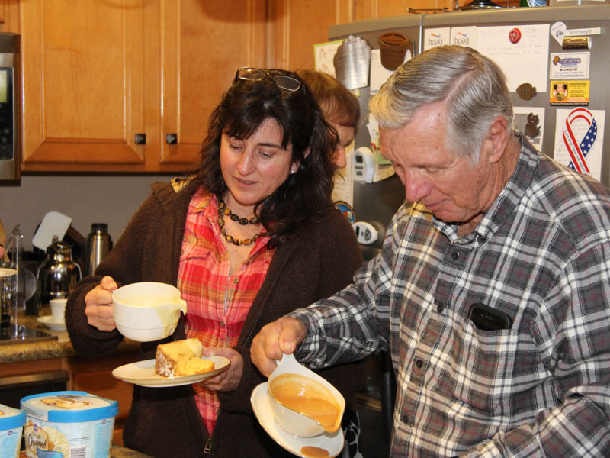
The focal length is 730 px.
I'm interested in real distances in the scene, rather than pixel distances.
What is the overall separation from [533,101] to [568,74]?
0.33 feet

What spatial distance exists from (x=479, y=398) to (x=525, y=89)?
37.0 inches

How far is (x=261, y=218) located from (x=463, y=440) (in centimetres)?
74

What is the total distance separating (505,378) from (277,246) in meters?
0.69

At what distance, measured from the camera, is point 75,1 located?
8.35ft

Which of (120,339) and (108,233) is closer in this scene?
(120,339)

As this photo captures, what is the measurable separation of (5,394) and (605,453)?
1.86 meters

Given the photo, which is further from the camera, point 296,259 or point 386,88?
point 296,259

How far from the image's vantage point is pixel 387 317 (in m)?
1.41

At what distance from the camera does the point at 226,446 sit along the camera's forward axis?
5.05ft

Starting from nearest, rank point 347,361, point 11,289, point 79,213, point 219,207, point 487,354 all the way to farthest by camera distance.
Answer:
point 487,354
point 347,361
point 219,207
point 11,289
point 79,213

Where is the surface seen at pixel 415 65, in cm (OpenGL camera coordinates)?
(17, 25, -113)

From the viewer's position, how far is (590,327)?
3.28 ft

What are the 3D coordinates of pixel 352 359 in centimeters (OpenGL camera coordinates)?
(9, -26, -145)

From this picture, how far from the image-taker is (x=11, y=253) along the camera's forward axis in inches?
110

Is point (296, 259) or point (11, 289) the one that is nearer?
point (296, 259)

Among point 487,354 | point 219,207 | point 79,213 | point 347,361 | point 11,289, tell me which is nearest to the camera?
point 487,354

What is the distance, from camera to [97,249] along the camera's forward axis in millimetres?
2864

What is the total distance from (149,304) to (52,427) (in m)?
0.31

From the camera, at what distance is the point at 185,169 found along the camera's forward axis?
2913 millimetres

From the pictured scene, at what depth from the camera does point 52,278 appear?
2699mm

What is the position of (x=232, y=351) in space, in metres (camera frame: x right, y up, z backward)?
(-0.14, -0.24, -1.46)

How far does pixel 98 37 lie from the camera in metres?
2.61
